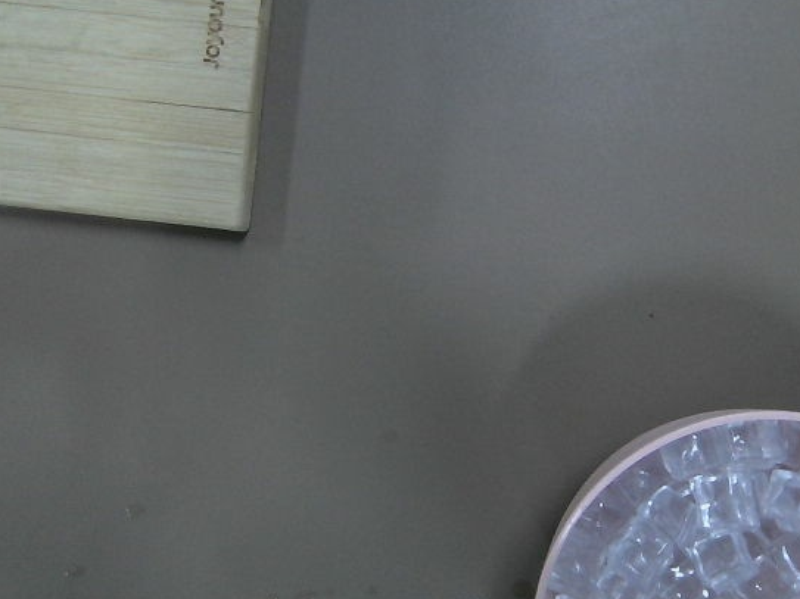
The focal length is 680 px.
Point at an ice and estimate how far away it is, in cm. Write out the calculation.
Location: (727, 502)
Opposite edges: (699, 506), (754, 497)
Apparent size = sqrt((754 - 699)^2 + (506 - 497)^2) = 56 px
Physical size ≈ 2.6 cm
Depth = focal length * physical size / apparent size = 680 * 2.6 / 56 = 31.6 cm
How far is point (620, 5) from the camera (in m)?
0.37
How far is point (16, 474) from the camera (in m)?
0.39
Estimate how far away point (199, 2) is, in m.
0.36
